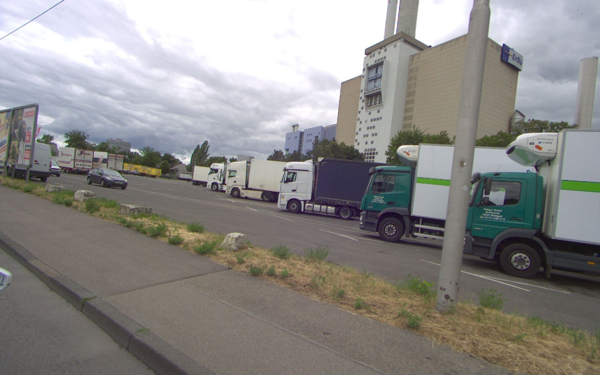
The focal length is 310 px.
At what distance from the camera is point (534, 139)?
808cm

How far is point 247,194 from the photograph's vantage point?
105ft

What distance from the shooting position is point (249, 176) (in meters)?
33.1

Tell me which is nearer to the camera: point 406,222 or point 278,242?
point 278,242

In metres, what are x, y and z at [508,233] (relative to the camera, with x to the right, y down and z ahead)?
(5.38, 0.93, 8.00)

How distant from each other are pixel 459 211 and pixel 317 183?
18.0 m

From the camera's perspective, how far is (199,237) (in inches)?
265

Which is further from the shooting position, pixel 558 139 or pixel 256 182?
pixel 256 182

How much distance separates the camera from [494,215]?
8.20 m

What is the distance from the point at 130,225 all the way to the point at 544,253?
34.1 feet

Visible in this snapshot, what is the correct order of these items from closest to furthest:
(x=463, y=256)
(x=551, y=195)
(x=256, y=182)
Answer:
1. (x=463, y=256)
2. (x=551, y=195)
3. (x=256, y=182)

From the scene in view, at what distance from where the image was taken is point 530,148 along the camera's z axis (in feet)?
26.7

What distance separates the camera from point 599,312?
17.6ft

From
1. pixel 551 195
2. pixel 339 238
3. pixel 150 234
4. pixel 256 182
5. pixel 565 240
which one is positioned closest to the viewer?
pixel 150 234

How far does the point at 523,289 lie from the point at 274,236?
21.3 ft

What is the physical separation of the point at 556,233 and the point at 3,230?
1197 centimetres

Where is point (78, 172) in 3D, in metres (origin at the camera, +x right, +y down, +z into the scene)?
(-35.01, -3.62, 48.48)

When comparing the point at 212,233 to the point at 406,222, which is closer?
the point at 212,233

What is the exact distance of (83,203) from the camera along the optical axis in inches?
396

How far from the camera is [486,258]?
28.6 ft

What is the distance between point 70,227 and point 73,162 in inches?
2019

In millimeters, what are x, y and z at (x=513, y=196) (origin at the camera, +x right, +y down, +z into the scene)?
(6712, 27, 9752)

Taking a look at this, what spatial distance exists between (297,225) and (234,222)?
3.45 m
